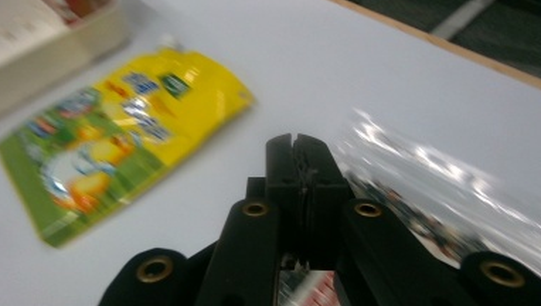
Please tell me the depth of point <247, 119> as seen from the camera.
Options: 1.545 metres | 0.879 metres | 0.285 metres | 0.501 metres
0.285 metres
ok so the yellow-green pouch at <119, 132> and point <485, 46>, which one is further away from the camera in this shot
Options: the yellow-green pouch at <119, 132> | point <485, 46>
point <485, 46>
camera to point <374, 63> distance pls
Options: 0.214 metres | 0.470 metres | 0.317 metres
0.317 metres
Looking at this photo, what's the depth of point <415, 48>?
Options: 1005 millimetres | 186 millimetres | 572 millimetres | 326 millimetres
326 millimetres
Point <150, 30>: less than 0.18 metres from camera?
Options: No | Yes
No
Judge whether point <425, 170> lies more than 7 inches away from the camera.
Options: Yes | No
Yes
